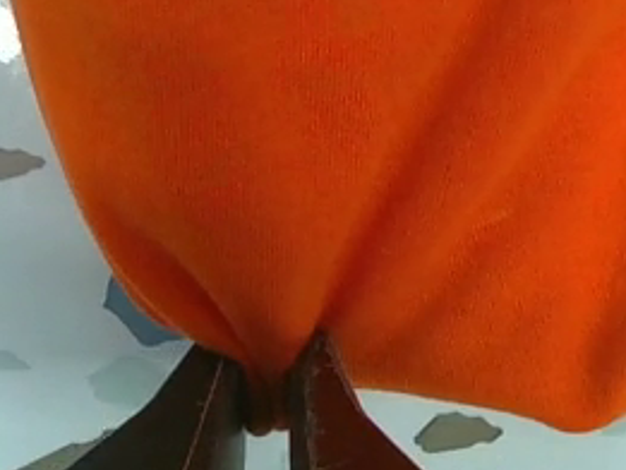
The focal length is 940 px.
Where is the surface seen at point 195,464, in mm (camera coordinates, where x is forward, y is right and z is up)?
(99, -12, -24)

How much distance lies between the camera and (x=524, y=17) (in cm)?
12.8

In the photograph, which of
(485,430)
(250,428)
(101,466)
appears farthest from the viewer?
(485,430)

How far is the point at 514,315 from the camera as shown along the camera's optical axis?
0.474 feet

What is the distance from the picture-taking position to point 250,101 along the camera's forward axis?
0.407 feet

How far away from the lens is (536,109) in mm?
133

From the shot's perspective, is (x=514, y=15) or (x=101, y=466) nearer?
(x=101, y=466)

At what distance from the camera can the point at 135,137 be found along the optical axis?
12.4 cm

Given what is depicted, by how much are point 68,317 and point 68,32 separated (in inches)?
1.96

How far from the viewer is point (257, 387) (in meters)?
0.139

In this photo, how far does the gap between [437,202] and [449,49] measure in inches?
0.88

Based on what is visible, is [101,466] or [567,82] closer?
[101,466]

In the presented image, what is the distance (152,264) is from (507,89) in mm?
57

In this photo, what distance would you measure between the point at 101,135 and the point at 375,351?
0.053 metres

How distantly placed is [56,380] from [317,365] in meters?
0.051

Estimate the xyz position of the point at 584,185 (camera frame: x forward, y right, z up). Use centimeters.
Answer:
(14.0, 4.1, 0.7)

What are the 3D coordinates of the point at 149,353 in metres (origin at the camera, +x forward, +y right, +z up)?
(0.154, -0.027, -0.019)

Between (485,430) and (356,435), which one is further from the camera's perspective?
(485,430)

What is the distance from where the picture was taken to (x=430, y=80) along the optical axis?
0.424 feet

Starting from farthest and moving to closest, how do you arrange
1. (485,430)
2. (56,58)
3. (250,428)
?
(485,430), (250,428), (56,58)

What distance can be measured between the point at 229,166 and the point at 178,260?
16 millimetres

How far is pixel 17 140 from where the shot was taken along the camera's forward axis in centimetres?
13.6

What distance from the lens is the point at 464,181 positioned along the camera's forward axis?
13.5 centimetres
